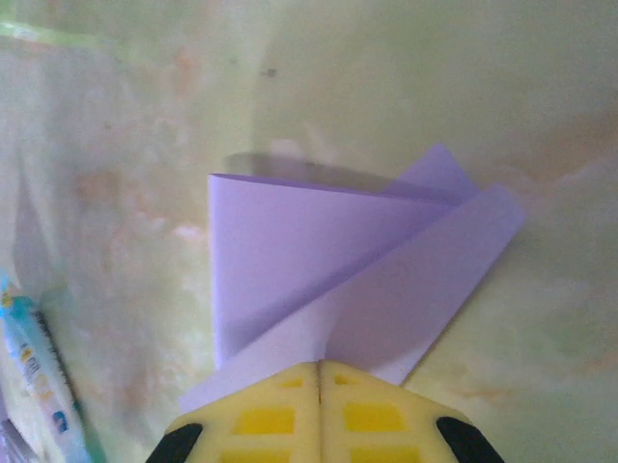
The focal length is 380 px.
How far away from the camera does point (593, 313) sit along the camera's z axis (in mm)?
65

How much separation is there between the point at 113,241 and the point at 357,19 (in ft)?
0.530

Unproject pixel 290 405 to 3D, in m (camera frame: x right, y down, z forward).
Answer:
(-0.004, 0.032, 0.070)

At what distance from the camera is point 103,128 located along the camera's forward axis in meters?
0.175

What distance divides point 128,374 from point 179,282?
91 millimetres

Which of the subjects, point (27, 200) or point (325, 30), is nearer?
point (325, 30)

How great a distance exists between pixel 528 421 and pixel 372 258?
4.7 centimetres

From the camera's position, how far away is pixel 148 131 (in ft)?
0.492

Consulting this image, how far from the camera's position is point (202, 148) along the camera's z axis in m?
0.129

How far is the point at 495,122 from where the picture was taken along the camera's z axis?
7.0 centimetres

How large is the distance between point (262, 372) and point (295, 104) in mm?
92

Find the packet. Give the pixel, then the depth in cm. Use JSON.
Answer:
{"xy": [34, 367], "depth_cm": 27.8}

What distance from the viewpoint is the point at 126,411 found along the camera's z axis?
21.7cm

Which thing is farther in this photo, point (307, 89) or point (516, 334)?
point (307, 89)

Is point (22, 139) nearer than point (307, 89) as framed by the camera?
No

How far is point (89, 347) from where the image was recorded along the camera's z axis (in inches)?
9.49

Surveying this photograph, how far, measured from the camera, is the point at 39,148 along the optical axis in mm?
240

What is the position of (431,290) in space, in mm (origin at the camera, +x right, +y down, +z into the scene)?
(27, 13, 85)
